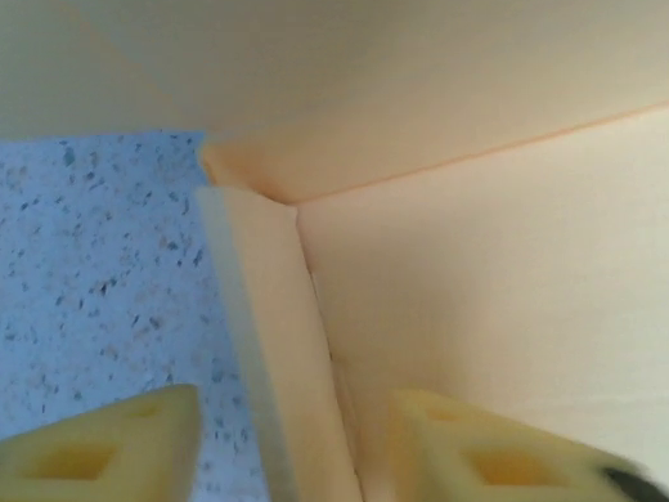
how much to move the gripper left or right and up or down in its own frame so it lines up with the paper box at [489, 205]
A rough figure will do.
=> 40 mm to the right, 30 mm up
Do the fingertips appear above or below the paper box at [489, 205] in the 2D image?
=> below
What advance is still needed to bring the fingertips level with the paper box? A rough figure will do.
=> 27 mm
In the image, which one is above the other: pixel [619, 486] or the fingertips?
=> the fingertips
